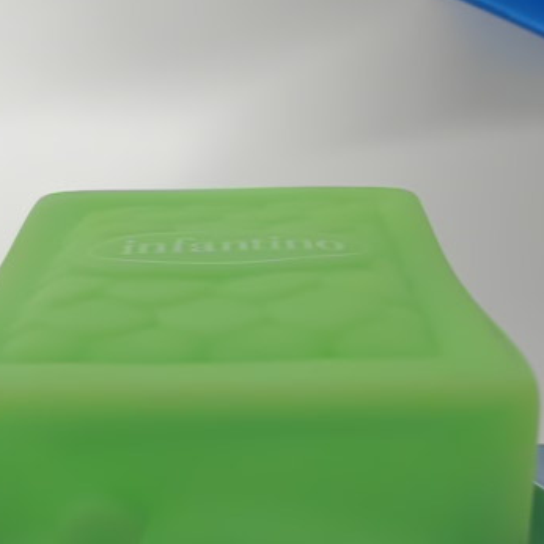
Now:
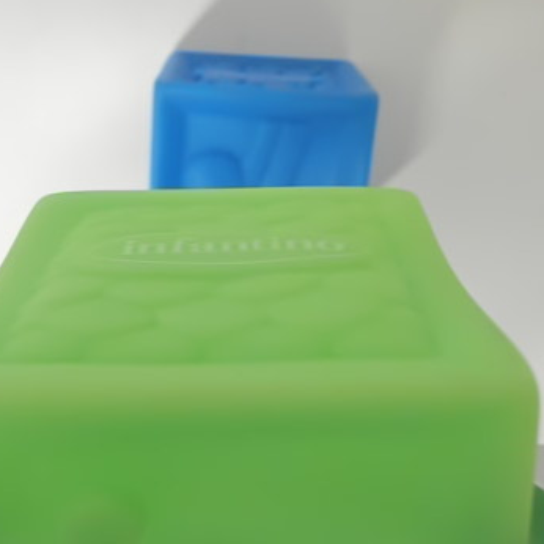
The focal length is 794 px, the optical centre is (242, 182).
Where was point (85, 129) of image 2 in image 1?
out of view
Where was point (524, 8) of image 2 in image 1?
out of view
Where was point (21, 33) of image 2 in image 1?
out of view
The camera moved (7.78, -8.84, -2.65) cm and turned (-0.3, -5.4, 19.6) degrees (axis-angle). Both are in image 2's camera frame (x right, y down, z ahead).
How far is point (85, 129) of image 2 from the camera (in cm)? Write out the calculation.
In image 1: out of view, so can't triangulate
Depth by eye ~ 24.3 cm
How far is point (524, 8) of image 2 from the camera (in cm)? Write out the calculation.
In image 1: out of view, so can't triangulate
Depth by eye ~ 23.3 cm
